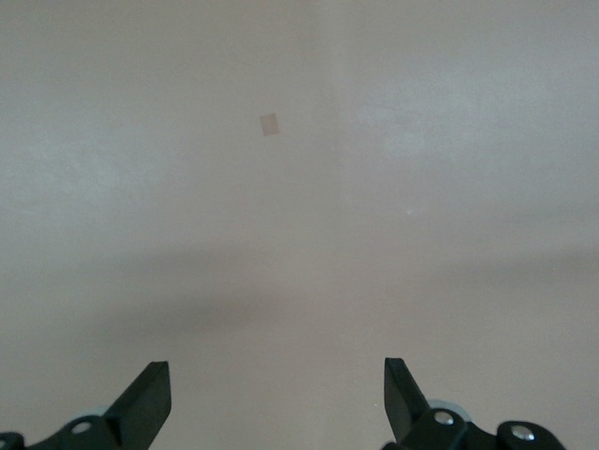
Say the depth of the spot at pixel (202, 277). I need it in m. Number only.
0.561

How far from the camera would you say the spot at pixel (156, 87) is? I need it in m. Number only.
0.522

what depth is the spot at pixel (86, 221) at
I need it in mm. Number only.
548

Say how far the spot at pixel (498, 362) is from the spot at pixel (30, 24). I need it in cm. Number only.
86.5

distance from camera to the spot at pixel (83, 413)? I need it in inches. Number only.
23.3

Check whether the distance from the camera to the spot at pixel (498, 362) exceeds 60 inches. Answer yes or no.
no

